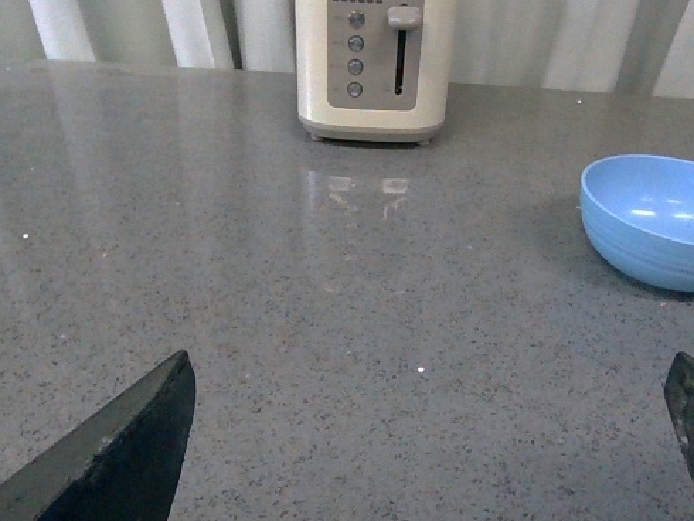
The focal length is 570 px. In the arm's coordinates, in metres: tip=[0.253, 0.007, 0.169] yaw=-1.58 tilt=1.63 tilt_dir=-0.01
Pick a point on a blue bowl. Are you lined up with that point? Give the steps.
Blue bowl: pixel (687, 218)
Going straight down, the gripper lands: below the picture
Error right in the picture ≈ 0.233 m
Error up in the picture ≈ 0.311 m
Picture right, in the arm's axes = (cos(yaw), sin(yaw)) = (cos(-1.58), sin(-1.58)) = (-0.009, -1.000)
Picture up, in the arm's axes = (-sin(yaw), cos(yaw)) = (1.000, -0.009)
Move = error right · picture right + error up · picture up = 0.233 · (-0.009, -1.000) + 0.311 · (1.000, -0.009) = (0.309, -0.236) m
Target = tip + move = (0.253, 0.007) + (0.309, -0.236) = (0.562, -0.229) m
Length of the move = √(0.309² + (-0.236)²) = 0.389 m
Lined up (within 0.02 m)? 0.389 ≥ 0.02, so no
